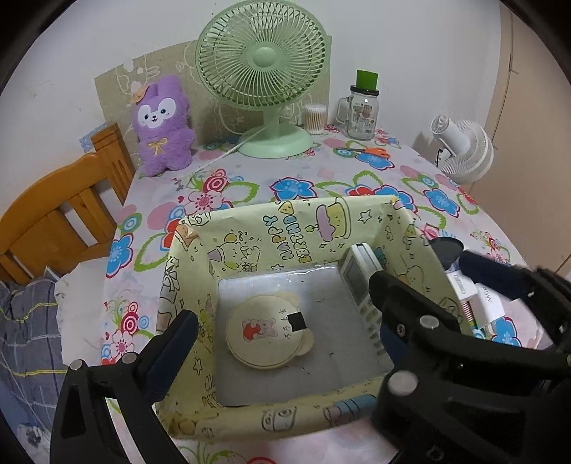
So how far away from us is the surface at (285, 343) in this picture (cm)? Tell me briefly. The z-distance from the camera to the surface at (285, 343) is 17.8 cm.
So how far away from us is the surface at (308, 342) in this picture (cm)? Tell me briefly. The z-distance from the camera to the surface at (308, 342) is 18.1 cm.
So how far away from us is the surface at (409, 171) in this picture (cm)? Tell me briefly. The z-distance from the camera to the surface at (409, 171) is 39.7 cm.
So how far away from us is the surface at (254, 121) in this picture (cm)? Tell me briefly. The z-distance from the camera to the surface at (254, 121) is 49.8 cm.
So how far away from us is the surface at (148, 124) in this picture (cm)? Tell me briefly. The z-distance from the camera to the surface at (148, 124) is 32.6 cm.
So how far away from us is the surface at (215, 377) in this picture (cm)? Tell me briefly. The z-distance from the camera to the surface at (215, 377) is 16.5 cm.
